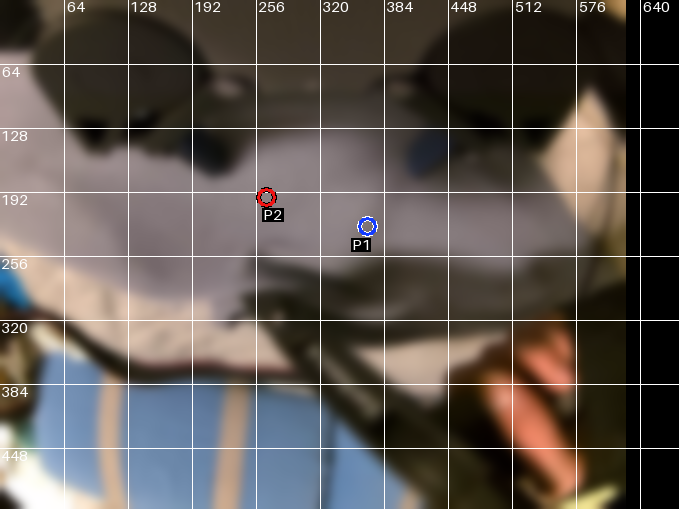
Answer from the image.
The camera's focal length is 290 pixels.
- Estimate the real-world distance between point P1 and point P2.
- 53 mm
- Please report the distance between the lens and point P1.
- 147 mm
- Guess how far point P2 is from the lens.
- 136 mm
